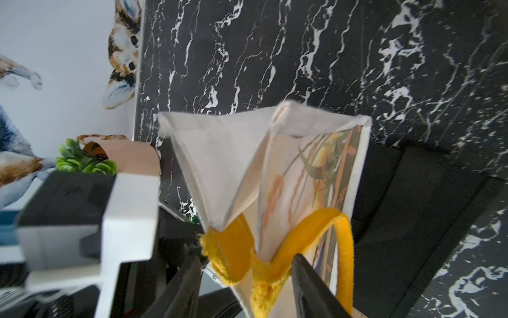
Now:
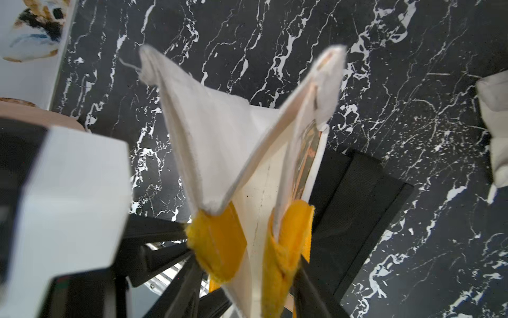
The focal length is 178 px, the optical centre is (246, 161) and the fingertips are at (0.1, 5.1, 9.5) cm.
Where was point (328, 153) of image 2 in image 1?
[374, 148]
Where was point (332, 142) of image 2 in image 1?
[379, 134]
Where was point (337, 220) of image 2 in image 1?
[389, 223]
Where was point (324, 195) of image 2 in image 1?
[374, 194]
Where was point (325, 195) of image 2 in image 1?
[376, 194]
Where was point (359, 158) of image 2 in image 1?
[412, 152]
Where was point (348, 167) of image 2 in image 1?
[399, 163]
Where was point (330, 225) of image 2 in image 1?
[382, 230]
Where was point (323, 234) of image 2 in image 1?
[372, 240]
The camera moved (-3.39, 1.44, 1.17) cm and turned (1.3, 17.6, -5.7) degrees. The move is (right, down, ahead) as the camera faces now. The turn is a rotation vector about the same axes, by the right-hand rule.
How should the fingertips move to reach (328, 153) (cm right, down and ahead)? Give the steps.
In image 1: (374, 148)
Lens distortion: small
Corrected for the turn = (374, 148) rotated by (-1.3, -17.6, 5.7) degrees = (305, 162)
Disparity in x = 305 - 328 = -23 px
Pixels from centre = 305 - 246 = 59 px
Depth = (focal length * move right - pixels from centre * move ahead) / disparity = (178 * (-3.39) - 59 * 1.17) / (-23) = (-603.42 - 69.03) / (-23) = -672.45 / (-23) = 29.2 cm
Right of the camera = (x - centre x) * depth / focal length = (328 - 246) * 29.2 / 178 = 13.5 cm
Down from the camera = (y - centre y) * depth / focal length = (153 - 161) * 29.2 / 178 = -1.3 cm
Offset = (right, down, depth) - fingertips = (13.5, -1.3, 29.2) - (0.1, 5.1, 9.5) = (13.4, -6.4, 19.7) cm
Between the fingers? no
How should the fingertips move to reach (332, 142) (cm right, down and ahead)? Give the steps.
In image 1: (379, 134)
Lens distortion: small
Corrected for the turn = (379, 134) rotated by (-1.3, -17.6, 5.7) degrees = (309, 151)
Disparity in x = 309 - 332 = -23 px
Pixels from centre = 309 - 246 = 63 px
Depth = (focal length * move right - pixels from centre * move ahead) / disparity = (178 * (-3.39) - 63 * 1.17) / (-23) = (-603.42 - 73.71) / (-23) = -677.13 / (-23) = 29.4 cm
Right of the camera: about 14.3 cm
Down from the camera: about -2.9 cm
Offset = (right, down, depth) - fingertips = (14.3, -2.9, 29.4) - (0.1, 5.1, 9.5) = (14.2, -8.0, 19.9) cm
Between the fingers? no
